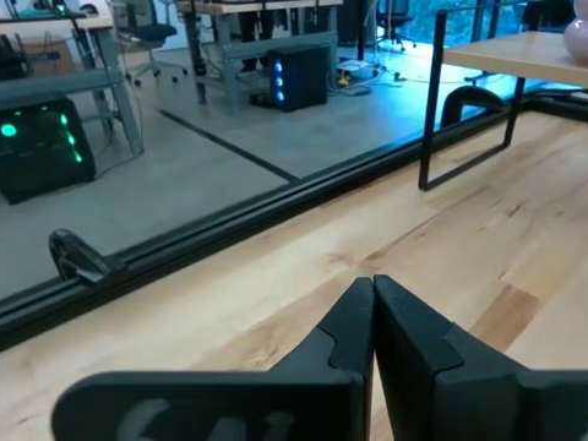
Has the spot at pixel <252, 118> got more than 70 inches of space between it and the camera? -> yep
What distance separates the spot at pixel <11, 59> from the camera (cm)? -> 233.8
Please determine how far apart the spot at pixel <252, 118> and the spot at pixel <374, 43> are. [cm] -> 206.7
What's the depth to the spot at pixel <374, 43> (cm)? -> 441.7
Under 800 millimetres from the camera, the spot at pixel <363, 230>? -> yep
